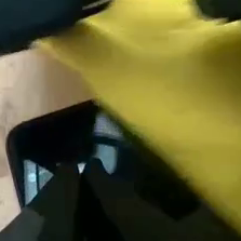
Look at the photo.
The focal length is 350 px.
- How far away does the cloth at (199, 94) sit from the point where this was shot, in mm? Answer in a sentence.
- It's about 142 mm away.
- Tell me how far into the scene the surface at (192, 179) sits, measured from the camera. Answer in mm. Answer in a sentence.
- It's 131 mm away.
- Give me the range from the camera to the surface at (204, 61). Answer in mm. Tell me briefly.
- About 147 mm.
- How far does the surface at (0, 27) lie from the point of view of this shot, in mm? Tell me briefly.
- 83 mm.
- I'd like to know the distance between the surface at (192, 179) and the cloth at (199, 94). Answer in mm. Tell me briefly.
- Approximately 33 mm.
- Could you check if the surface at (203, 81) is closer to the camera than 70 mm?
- Nope
